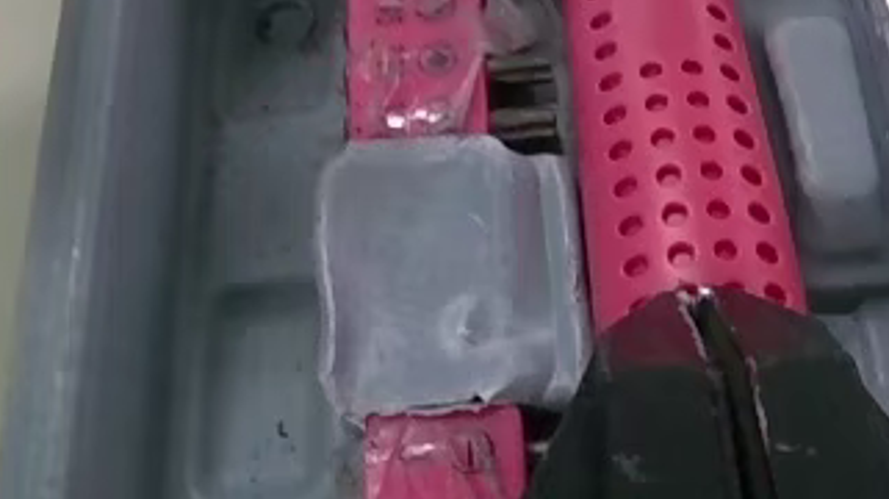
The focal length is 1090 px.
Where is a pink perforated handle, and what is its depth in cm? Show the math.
Position in the image: (671, 45)
Edges: (570, 65), (745, 44)
Size in the image = sqrt((745 - 570)^2 + (65 - 44)^2) = 176 px
Actual size ≈ 2.0 cm
Depth = focal length * actual size / size in the image = 1090 * 2.0 / 176 = 12.4 cm
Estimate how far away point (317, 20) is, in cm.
14.3
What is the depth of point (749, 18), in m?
0.14
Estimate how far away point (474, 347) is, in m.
0.11
